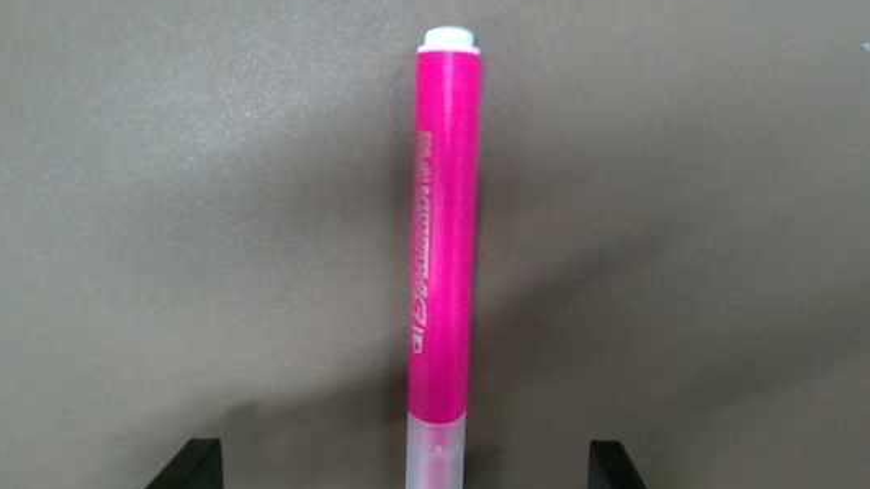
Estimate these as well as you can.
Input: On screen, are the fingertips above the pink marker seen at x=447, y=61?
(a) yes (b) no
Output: b
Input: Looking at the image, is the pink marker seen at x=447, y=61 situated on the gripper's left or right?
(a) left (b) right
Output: b
